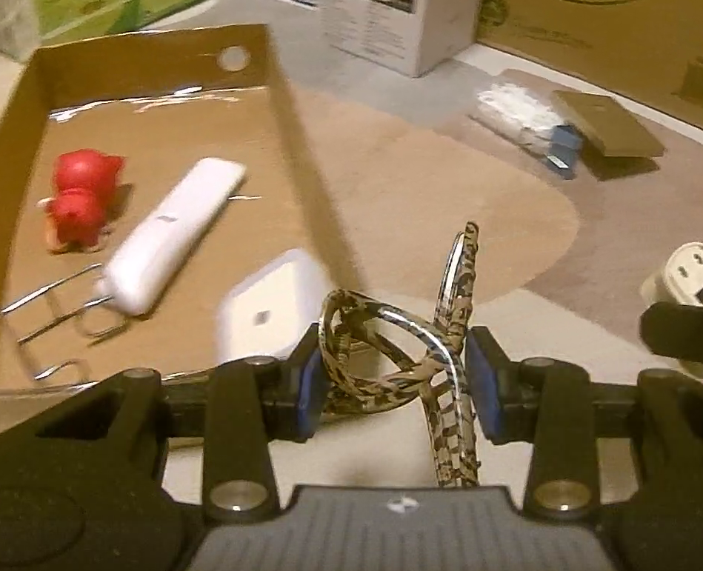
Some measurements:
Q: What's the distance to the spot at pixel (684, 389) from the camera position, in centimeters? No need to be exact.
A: about 9 cm
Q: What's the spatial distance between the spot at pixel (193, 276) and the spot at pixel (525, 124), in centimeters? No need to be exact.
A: about 30 cm
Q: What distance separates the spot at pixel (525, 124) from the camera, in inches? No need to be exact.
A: about 17 in
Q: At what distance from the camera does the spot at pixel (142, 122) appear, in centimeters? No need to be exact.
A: about 43 cm
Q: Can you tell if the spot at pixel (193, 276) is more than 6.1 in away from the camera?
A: yes
